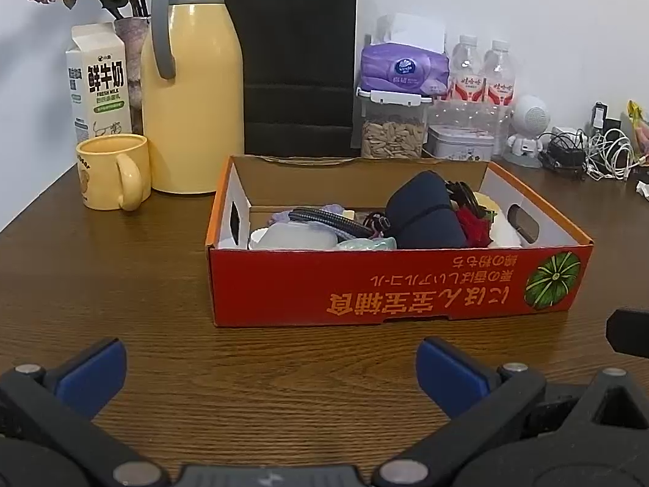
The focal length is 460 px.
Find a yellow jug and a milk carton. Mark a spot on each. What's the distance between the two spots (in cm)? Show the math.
Yellow jug: at (192, 77), depth ≈ 53.4 cm
Milk carton: at (97, 55), depth ≈ 59.3 cm
Offset across the image ≈ 16.8 cm
Depth offset = 59.3 - 53.4 = 5.9 cm
Total distance = sqrt(offset across the image^2 + depth offset^2) = sqrt(16.8^2 + 5.9^2) = 17.8 cm
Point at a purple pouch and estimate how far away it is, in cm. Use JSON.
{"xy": [389, 66], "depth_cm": 63.8}
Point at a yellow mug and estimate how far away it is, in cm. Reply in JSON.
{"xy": [114, 162], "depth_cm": 52.5}
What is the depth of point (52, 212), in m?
0.547
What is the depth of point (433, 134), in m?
0.710
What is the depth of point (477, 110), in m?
0.745
